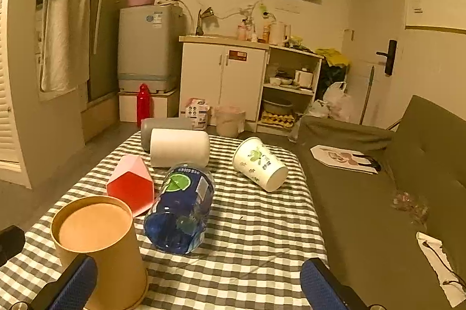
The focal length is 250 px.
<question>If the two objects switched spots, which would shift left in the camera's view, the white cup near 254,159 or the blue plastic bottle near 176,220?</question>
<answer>the white cup</answer>
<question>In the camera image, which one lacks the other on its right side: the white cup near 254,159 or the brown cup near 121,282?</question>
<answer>the white cup</answer>
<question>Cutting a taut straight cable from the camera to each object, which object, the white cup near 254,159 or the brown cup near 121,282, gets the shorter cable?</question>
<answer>the brown cup</answer>
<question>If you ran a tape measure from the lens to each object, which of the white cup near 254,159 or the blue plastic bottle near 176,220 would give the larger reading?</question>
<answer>the white cup</answer>
